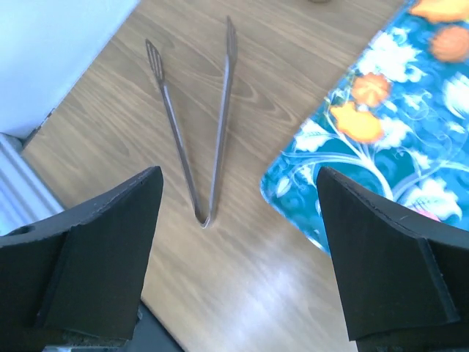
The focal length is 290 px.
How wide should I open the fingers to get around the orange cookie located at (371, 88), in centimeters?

A gripper closing on the orange cookie located at (371, 88) needs an opening of about 4.2 centimeters.

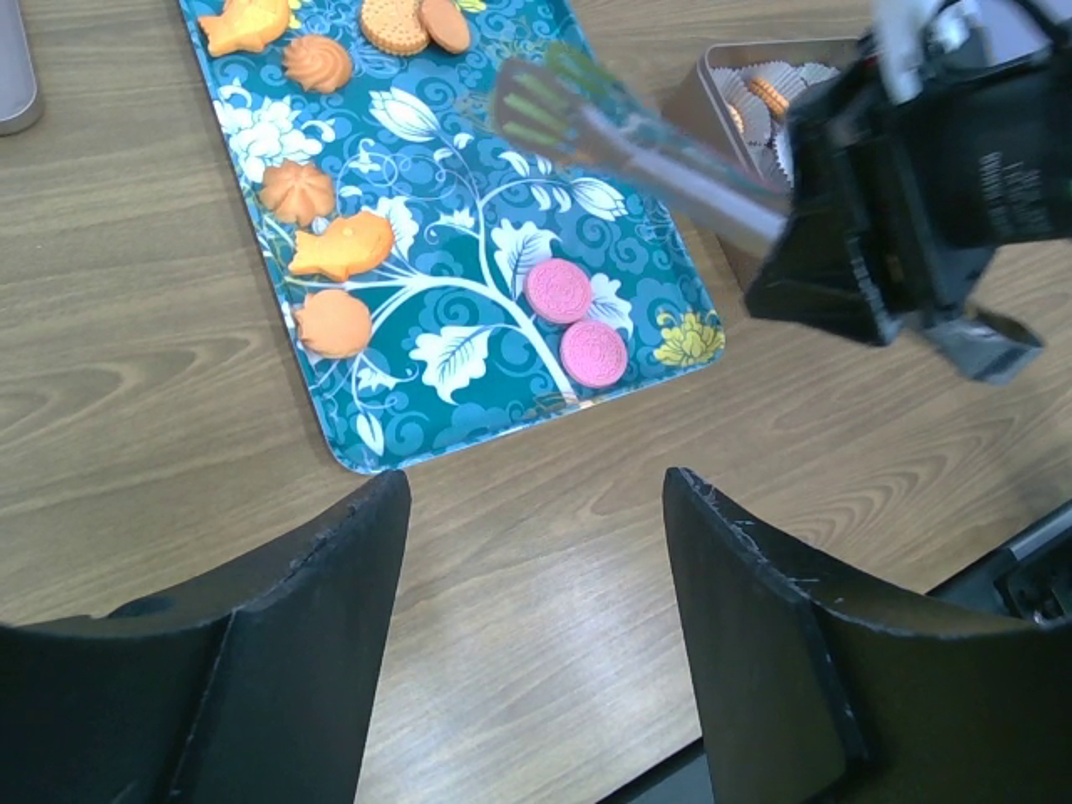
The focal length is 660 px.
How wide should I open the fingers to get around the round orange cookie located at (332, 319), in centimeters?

A gripper closing on the round orange cookie located at (332, 319) needs an opening of about 3.8 centimeters.

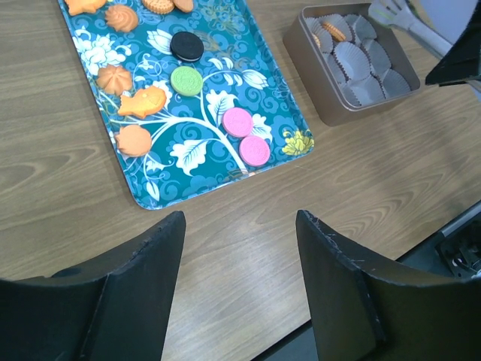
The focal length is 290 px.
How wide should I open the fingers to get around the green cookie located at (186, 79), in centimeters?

A gripper closing on the green cookie located at (186, 79) needs an opening of about 4.3 centimeters.

